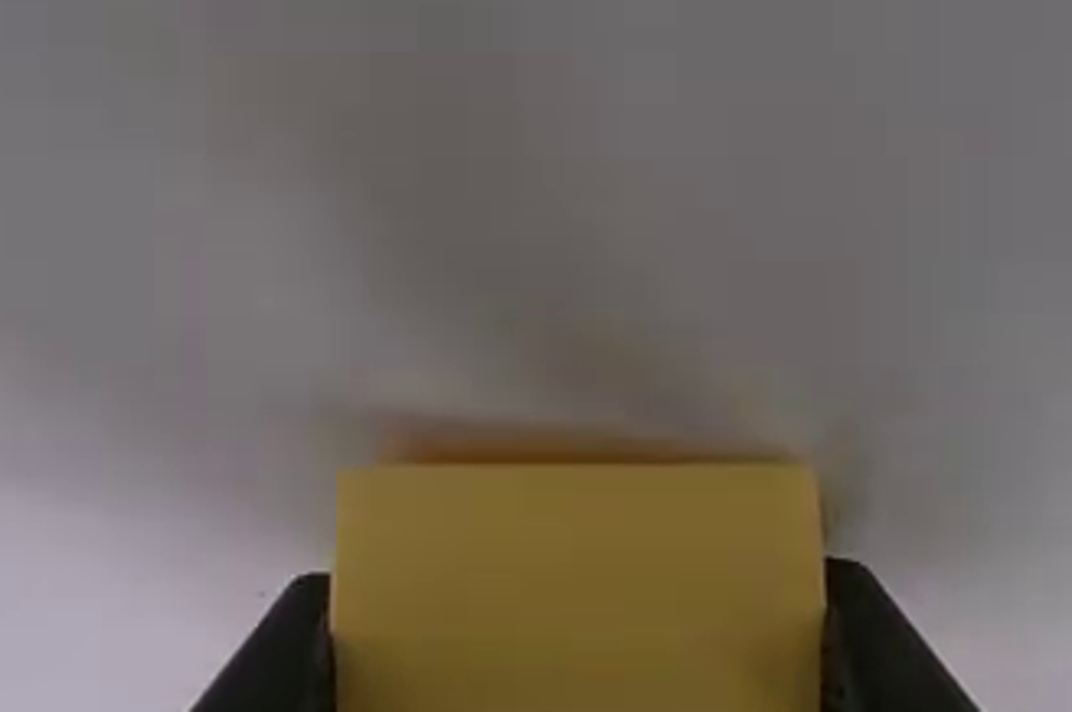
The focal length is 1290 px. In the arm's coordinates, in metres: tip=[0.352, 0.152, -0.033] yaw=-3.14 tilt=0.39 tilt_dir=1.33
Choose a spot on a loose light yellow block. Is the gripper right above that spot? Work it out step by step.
Loose light yellow block: at (580, 651)
Spot straight below the gripper: (585, 641)
Error right in the picture: about 0.001 m
Error up in the picture: about 0.013 m
Picture right, in the arm's axes = (cos(yaw), sin(yaw)) = (cos(-3.14), sin(-3.14)) = (-1.000, -0.002)
Picture up, in the arm's axes = (-sin(yaw), cos(yaw)) = (0.002, -1.000)
Move = error right * picture right + error up * picture up = 0.001 * (-1.000, -0.002) + 0.013 * (0.002, -1.000) = (-0.001, -0.013) m
Goal = tip + move = (0.352, 0.152) + (-0.001, -0.013) = (0.351, 0.139) m
Length of the move = sqrt((-0.001)^2 + (-0.013)^2) = 0.013 m
Lined up (within 0.02 m)? 0.013 < 0.02, so yes
